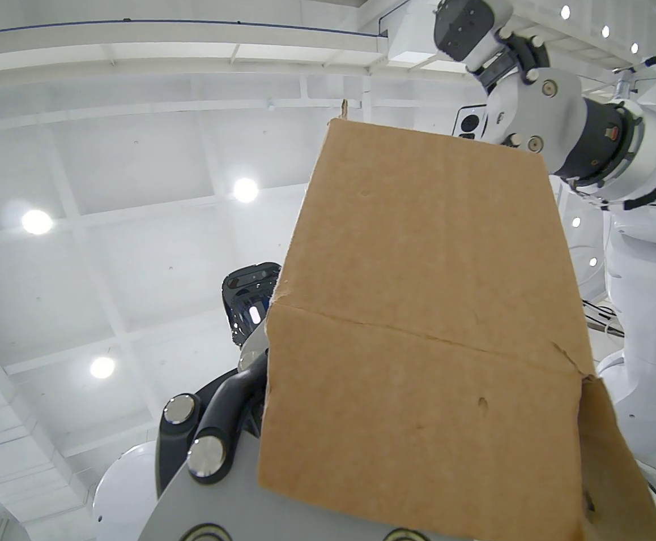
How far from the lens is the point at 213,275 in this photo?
3.507m

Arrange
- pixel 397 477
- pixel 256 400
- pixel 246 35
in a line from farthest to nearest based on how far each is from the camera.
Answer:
1. pixel 246 35
2. pixel 256 400
3. pixel 397 477

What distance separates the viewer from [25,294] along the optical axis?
10.111 feet

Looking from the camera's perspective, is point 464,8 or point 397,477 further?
point 464,8

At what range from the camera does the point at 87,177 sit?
282.5cm

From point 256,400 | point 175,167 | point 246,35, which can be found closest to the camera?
point 256,400

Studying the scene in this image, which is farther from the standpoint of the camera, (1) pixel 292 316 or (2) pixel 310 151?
(2) pixel 310 151

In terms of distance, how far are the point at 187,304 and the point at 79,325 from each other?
140.4 cm

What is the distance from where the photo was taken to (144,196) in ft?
9.907

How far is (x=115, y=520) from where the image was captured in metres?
0.261

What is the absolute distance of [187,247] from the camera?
3320 millimetres

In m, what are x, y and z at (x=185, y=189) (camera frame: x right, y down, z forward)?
(-1.683, -0.931, 3.099)

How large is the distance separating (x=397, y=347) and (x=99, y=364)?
190.35 inches

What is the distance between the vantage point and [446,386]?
0.201ft

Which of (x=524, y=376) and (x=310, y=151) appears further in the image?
(x=310, y=151)

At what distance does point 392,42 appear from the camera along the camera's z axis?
9.437 feet

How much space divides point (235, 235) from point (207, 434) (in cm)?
358.4

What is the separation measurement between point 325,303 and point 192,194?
3.579 meters

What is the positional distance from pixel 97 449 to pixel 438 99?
7.166 m

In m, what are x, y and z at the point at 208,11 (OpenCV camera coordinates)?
(-1.224, -2.655, 2.590)

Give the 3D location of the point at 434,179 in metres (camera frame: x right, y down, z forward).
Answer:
(0.032, -0.028, 0.085)

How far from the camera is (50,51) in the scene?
210.6 cm

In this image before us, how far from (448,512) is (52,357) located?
5.079 m
